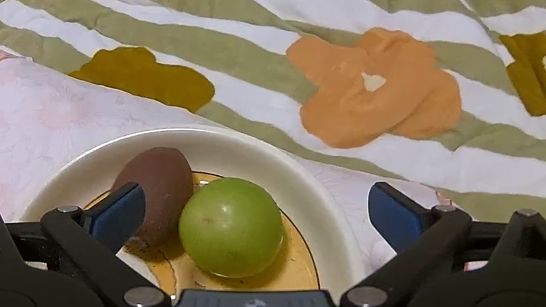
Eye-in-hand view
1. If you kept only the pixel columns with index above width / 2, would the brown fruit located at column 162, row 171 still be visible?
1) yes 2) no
2)
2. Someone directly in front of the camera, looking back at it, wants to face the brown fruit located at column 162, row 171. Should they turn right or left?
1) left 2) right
2)
